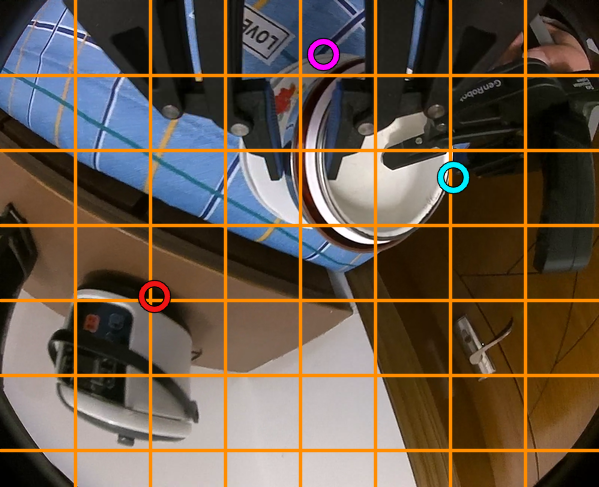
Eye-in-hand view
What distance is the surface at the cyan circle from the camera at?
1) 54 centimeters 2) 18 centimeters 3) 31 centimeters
1

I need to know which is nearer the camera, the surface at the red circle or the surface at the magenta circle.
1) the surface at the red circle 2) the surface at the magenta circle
2

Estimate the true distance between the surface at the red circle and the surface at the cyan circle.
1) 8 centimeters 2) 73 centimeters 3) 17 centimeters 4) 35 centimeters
2

